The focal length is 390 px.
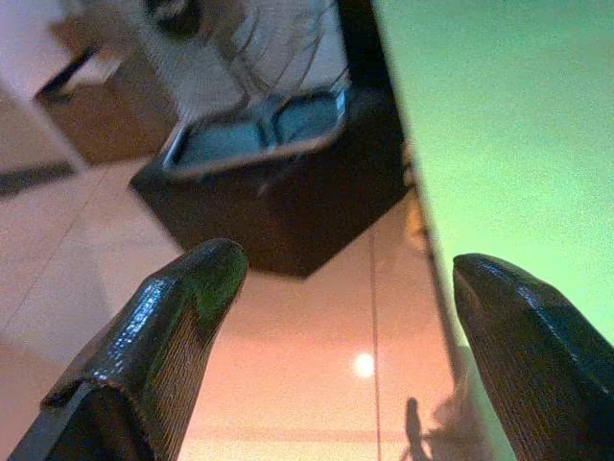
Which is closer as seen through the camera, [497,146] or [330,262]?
[497,146]

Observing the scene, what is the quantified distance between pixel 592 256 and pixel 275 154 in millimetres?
598

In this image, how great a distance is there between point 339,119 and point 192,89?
0.952 ft

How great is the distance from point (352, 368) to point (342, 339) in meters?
0.062

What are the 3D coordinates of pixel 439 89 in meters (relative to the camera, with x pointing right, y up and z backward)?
(0.116, 0.126, -0.343)

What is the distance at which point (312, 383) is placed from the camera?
76.2 centimetres

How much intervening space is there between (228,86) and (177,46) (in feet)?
0.536

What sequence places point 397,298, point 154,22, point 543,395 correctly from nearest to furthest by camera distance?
point 543,395 → point 154,22 → point 397,298

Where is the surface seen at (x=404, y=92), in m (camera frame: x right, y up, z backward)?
(0.086, 0.127, -0.353)

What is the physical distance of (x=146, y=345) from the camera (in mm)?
62

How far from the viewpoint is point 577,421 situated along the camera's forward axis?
0.198 feet

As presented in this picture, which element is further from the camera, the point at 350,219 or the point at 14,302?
the point at 14,302

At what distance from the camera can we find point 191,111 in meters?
0.823

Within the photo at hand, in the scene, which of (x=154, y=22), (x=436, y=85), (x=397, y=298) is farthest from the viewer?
(x=397, y=298)

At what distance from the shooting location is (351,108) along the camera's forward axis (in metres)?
0.780

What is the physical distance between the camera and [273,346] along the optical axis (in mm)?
829

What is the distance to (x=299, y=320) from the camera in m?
0.850

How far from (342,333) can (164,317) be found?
30.41 inches

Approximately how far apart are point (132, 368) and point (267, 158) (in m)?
0.709

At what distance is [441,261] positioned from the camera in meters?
0.228

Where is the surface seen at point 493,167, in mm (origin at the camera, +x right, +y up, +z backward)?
(127, 45, -267)

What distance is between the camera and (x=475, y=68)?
1.155ft
